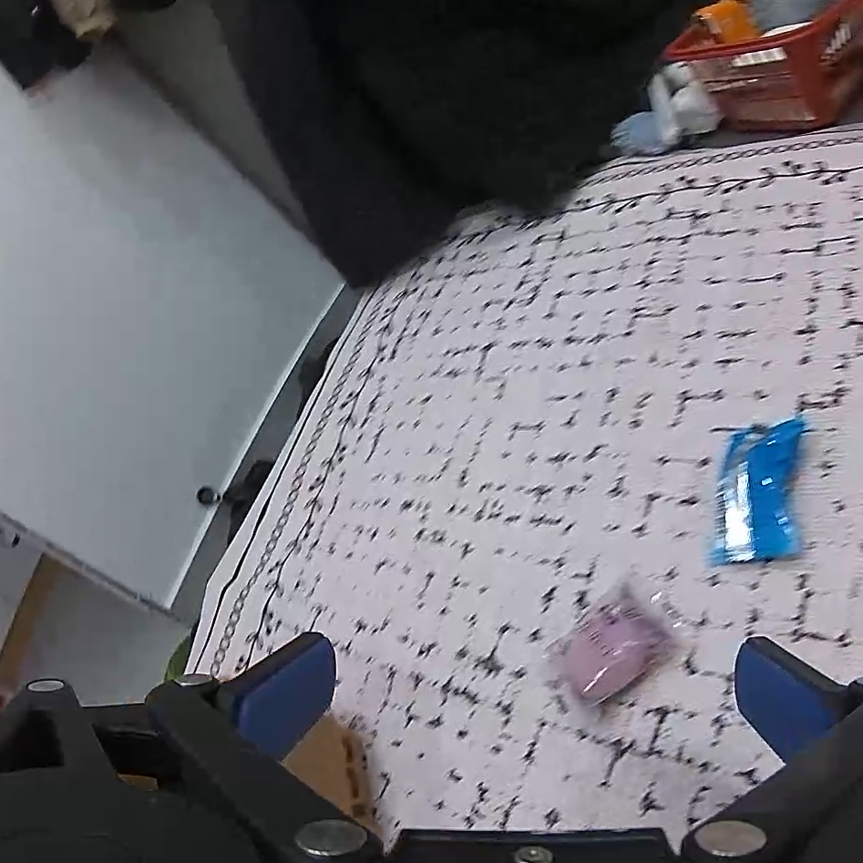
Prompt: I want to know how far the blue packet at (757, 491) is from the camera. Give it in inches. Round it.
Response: 11in

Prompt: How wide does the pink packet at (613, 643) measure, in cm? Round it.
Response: 5cm

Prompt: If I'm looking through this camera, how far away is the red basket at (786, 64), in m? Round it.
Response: 0.38m

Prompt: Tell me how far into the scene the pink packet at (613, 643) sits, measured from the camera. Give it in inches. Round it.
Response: 11in

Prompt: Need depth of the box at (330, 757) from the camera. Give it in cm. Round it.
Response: 32cm

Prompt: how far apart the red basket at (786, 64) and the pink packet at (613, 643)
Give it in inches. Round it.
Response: 15in

